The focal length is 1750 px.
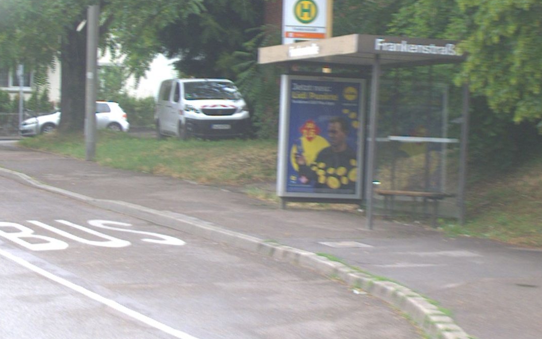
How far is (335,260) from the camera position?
18.9 meters

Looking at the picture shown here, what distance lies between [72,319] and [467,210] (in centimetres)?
1167

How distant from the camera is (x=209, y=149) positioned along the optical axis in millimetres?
40906

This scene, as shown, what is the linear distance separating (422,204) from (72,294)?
10.8 m

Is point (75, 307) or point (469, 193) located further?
point (469, 193)

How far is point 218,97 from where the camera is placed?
48181 mm

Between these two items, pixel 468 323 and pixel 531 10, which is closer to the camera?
pixel 468 323

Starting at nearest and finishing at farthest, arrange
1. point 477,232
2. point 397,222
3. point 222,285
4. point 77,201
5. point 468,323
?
point 468,323
point 222,285
point 477,232
point 397,222
point 77,201

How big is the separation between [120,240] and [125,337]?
922cm

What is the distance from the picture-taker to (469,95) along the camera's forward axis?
85.0ft

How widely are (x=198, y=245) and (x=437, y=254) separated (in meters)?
3.65

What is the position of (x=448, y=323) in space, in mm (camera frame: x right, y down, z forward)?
(1331, 1152, 13184)

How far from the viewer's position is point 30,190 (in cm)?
3341

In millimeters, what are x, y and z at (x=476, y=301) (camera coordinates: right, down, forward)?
(1747, 1111, 14924)

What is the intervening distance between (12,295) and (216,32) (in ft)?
127

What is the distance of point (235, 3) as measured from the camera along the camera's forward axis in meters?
53.1

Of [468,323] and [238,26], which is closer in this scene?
[468,323]

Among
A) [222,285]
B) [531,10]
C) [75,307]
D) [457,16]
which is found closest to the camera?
[75,307]

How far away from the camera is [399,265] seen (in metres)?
18.2

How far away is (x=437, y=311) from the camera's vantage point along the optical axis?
558 inches

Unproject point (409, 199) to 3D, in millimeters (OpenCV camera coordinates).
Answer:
(2088, 440, 26409)

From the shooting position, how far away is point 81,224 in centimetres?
2558

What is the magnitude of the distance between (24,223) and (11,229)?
1.02m
